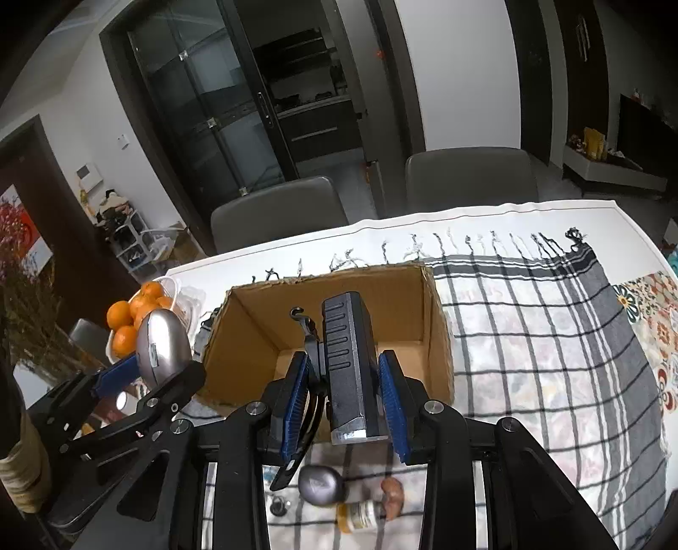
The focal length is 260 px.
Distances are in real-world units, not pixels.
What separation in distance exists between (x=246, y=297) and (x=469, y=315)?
0.31m

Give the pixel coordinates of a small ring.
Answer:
(280, 506)

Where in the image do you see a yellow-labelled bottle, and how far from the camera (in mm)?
(360, 514), 191 mm

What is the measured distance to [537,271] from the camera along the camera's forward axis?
369mm

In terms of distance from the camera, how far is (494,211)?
1.650 ft

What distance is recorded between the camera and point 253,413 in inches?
2.96

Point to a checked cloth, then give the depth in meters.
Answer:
(530,339), 0.301 meters

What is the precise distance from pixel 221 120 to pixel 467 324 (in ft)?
5.00

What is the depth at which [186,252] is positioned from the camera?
1.52 m

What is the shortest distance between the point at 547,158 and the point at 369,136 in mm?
2169

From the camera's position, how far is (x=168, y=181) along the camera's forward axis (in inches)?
49.57

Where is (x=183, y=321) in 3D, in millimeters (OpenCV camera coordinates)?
(-336, 65, 476)

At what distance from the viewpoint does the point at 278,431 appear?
2.79 inches

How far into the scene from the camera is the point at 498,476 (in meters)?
0.05

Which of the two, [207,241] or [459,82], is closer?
[459,82]

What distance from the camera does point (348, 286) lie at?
27.5 centimetres

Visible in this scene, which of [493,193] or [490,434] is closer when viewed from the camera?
[490,434]

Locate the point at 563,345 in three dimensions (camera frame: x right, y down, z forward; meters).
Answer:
(0.321, 0.080, 0.273)

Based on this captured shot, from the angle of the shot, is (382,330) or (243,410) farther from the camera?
(382,330)

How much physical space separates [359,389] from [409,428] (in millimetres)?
26

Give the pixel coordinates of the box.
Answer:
(437,339)

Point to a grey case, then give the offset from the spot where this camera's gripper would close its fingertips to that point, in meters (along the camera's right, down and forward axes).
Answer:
[320,485], offset (-0.026, 0.180, 0.102)
